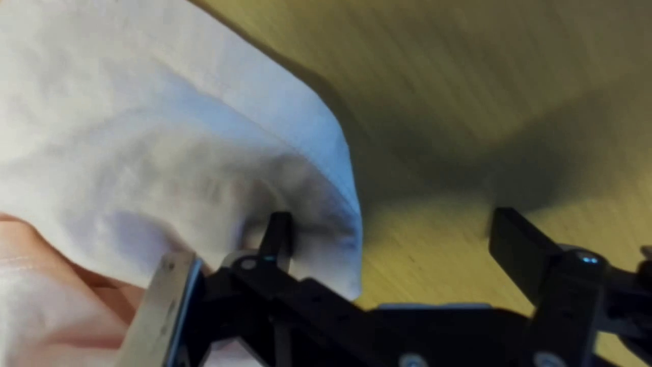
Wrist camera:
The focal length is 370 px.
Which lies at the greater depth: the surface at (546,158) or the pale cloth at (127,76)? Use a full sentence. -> Ranking the surface at (546,158) and the pale cloth at (127,76) by depth, the farther comes out as the surface at (546,158).
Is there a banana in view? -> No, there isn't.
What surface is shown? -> It is a yellowish-brown surface that looks like wood.
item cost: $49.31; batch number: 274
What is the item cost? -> $49.31
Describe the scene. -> Pale, crumpled fabric, mostly white with a peach-coloured part at the lower left, lies on a yellowish-brown surface. Black gripper parts with metal screws show along the bottom and right, and soft shadows fall across the surface.
